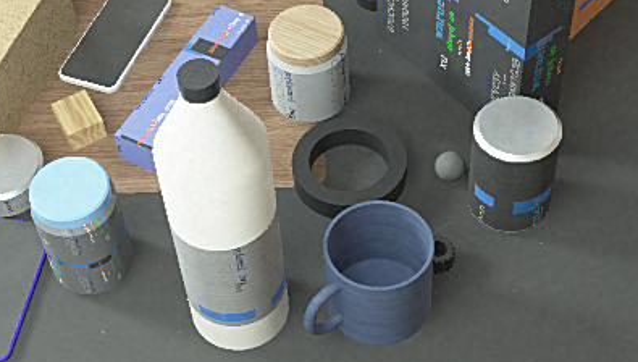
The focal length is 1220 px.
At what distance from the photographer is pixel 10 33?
1.202 m

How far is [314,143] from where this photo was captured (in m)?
1.183

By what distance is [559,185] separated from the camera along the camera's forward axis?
1169mm

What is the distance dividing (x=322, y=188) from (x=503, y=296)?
0.192 meters

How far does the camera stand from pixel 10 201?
1153mm

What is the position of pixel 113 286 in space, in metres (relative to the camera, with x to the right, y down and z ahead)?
(-0.189, 0.098, 1.112)

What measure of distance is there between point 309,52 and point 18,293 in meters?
0.354

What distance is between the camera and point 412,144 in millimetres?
1208

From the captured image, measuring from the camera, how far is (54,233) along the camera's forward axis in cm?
103.7

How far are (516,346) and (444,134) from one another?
0.793ft

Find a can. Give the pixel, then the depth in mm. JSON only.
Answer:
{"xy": [0, 175], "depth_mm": 1163}

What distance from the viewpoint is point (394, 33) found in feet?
4.150

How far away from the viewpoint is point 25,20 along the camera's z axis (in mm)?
1212

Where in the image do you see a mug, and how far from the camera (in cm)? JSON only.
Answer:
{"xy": [375, 260], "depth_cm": 112.1}

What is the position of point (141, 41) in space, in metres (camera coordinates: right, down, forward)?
(-0.191, -0.151, 1.302)

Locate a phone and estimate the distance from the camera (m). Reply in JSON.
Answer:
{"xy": [115, 39], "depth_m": 1.306}
